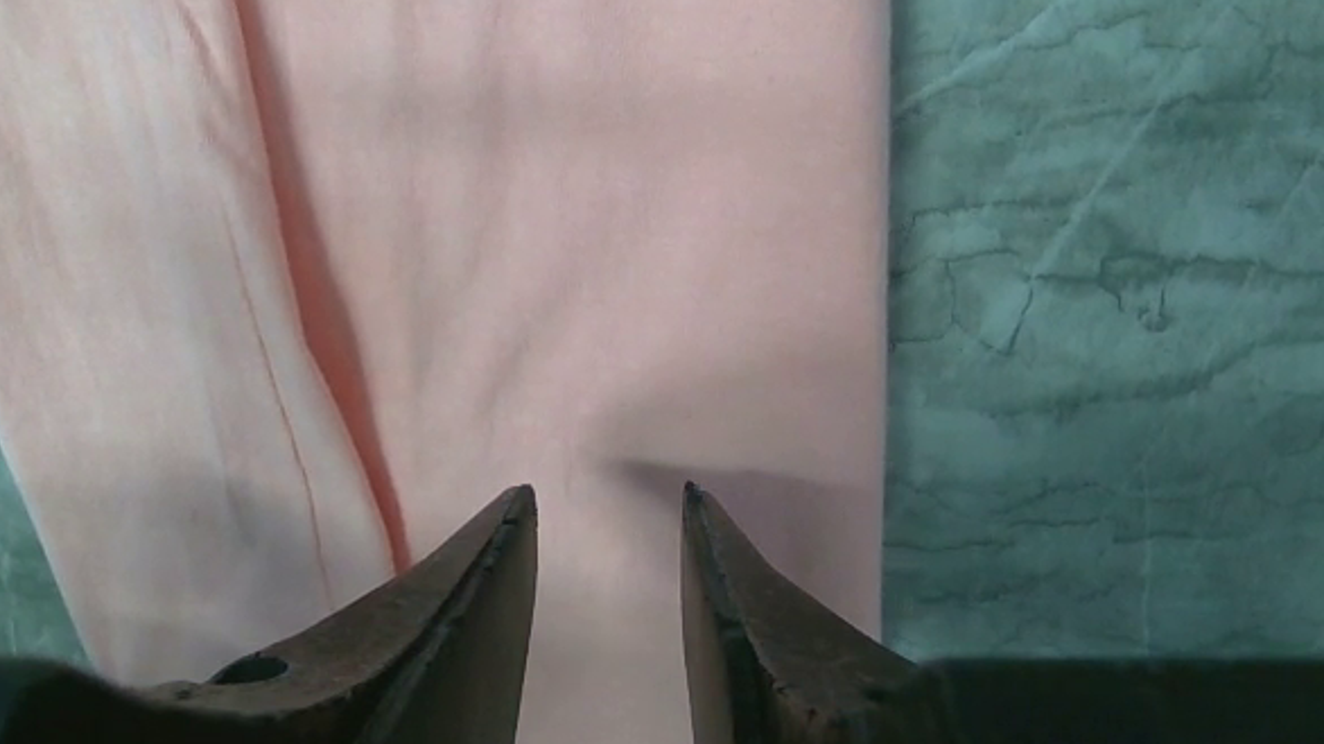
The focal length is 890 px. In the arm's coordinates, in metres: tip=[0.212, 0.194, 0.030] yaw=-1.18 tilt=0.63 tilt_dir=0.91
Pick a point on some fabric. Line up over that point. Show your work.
Fabric: pixel (371, 197)
Going straight down, the gripper lands at: (645, 469)
Offset right in the image ≈ -0.053 m
Offset up in the image ≈ 0.049 m
Image right, in the arm's axes = (cos(yaw), sin(yaw)) = (cos(-1.18), sin(-1.18)) = (0.381, -0.925)
Image up, in the arm's axes = (-sin(yaw), cos(yaw)) = (0.925, 0.381)
Move = offset right × image right + offset up × image up = -0.053 × (0.381, -0.925) + 0.049 × (0.925, 0.381) = (0.025, 0.068) m
Target = tip + move = (0.212, 0.194) + (0.025, 0.068) = (0.237, 0.262) m
Length of the move = √(0.025² + 0.068²) = 0.072 m
Lined up before the move (within 0.02 m)? 0.072 ≥ 0.02, so no
